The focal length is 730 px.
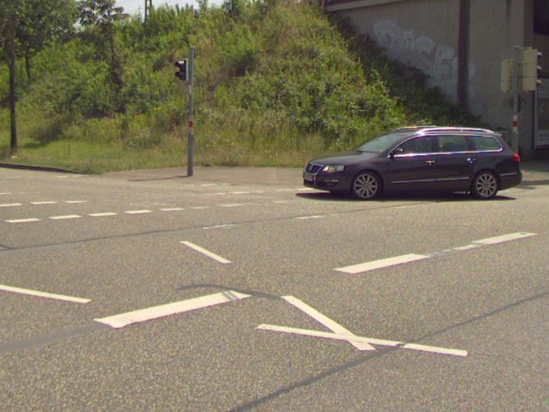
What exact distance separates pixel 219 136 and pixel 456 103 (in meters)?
9.89

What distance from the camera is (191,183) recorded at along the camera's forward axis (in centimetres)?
1753

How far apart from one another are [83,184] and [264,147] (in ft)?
28.5

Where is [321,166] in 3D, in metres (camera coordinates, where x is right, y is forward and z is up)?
(0.96, 15.79, 0.82)

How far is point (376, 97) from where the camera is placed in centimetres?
2696

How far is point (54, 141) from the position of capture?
32.0 metres

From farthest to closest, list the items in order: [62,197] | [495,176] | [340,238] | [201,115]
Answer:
[201,115], [495,176], [62,197], [340,238]

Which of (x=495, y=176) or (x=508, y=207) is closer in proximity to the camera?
(x=508, y=207)

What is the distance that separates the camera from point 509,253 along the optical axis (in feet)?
29.4

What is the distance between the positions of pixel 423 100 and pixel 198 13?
15985 mm

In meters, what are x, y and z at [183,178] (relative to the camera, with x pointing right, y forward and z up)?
(-2.44, 19.20, 0.70)

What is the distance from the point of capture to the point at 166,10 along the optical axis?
40.0m

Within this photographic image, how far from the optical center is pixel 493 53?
1118 inches

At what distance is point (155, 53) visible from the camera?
35.7 m

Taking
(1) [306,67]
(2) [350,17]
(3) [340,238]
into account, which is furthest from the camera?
(2) [350,17]

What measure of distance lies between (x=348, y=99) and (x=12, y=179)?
13.8 m

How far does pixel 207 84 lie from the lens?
2955cm

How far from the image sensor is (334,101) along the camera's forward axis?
87.4 ft

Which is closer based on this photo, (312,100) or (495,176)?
(495,176)

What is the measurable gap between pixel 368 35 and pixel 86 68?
1732cm

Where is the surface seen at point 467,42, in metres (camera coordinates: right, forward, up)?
(7.39, 29.08, 6.13)

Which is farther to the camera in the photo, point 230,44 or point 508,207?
point 230,44

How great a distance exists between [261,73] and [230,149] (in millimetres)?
5288
